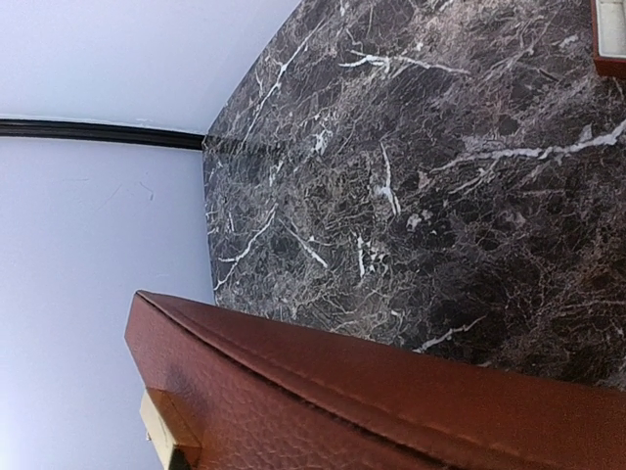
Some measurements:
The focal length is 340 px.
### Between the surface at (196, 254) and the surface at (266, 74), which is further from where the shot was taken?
The surface at (196, 254).

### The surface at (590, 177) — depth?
0.153 meters.

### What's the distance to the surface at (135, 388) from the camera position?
0.559 meters.

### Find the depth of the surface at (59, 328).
0.509 meters.

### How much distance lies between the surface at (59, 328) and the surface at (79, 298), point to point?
0.075 meters.

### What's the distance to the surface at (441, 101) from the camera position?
0.245 meters.

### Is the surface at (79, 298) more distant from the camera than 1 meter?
No.

